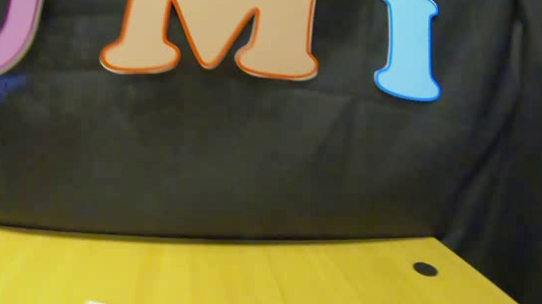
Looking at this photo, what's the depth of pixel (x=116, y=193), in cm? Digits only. 50.0
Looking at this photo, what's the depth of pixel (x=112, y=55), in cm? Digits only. 40.8
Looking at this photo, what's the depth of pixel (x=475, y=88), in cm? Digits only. 59.2
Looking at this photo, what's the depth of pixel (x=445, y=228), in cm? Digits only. 70.4
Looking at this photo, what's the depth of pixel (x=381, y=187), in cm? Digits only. 59.9
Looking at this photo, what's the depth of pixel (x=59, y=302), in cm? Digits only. 35.7
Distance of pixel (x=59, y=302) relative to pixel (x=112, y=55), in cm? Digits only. 43.8
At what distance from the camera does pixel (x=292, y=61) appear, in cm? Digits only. 49.5
